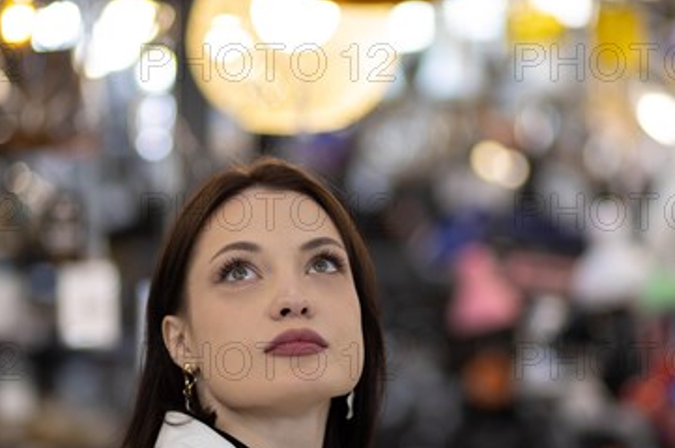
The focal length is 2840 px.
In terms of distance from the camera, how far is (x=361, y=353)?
3473mm

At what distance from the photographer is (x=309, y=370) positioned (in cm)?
332

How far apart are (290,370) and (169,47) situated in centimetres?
412

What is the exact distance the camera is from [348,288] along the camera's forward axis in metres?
3.48

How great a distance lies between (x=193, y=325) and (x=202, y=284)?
0.05 m

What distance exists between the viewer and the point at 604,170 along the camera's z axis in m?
12.2

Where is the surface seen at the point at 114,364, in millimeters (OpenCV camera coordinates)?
(-1116, 708, 14218)

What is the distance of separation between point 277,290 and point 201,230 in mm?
174

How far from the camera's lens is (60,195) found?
7972 mm

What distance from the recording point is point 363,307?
3691mm

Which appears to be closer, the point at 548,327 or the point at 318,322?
the point at 318,322

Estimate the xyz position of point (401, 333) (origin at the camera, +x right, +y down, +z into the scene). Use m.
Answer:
(0.29, 0.50, 13.05)

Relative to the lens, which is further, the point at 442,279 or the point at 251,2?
the point at 442,279

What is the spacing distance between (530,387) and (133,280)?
382cm

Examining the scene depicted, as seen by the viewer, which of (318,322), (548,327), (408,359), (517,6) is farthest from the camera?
(408,359)

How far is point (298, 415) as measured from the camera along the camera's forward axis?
3402 millimetres

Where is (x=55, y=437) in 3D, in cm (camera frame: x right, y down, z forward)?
(-130, 98, 1301)

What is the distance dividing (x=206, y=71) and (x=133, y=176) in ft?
12.5

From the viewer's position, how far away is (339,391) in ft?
11.0

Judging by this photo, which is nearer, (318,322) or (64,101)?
(318,322)

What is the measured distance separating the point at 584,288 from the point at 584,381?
1.07 meters

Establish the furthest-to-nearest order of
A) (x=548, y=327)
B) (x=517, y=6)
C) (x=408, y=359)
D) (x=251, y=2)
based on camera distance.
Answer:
(x=408, y=359)
(x=548, y=327)
(x=517, y=6)
(x=251, y=2)

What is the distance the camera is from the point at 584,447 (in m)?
11.5
